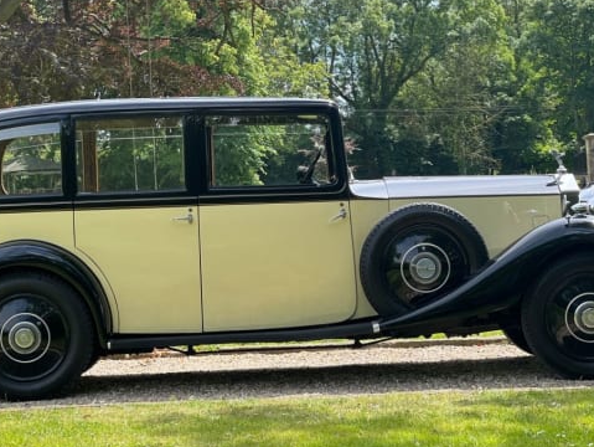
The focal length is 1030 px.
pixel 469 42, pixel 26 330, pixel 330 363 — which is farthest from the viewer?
pixel 469 42

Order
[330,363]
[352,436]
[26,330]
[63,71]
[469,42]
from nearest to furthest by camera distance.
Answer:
[352,436]
[26,330]
[330,363]
[63,71]
[469,42]

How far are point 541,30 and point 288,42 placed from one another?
21.4m

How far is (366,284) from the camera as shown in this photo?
740cm

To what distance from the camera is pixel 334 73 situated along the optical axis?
67.1 m

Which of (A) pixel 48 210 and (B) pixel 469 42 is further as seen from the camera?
(B) pixel 469 42

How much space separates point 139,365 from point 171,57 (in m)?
20.7

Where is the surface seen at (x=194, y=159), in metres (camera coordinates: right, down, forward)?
(-0.75, -0.47, 7.48)

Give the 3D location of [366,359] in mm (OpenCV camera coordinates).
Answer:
(592, 1159, 8813)

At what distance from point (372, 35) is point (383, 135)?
22.2 ft

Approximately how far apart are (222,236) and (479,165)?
5859 cm

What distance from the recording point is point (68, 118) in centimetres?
748

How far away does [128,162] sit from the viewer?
752cm

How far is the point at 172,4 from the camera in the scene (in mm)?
24213

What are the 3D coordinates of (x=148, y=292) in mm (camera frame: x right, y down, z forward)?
(-1083, 501, 7453)

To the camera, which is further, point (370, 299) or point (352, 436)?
point (370, 299)

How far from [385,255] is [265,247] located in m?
0.87

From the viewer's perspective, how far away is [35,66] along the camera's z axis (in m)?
20.8

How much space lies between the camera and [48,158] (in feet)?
24.5

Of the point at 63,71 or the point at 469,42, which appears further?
the point at 469,42

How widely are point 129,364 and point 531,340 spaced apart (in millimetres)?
3519

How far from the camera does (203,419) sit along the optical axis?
20.0 ft

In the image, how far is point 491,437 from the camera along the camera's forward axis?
5346 millimetres
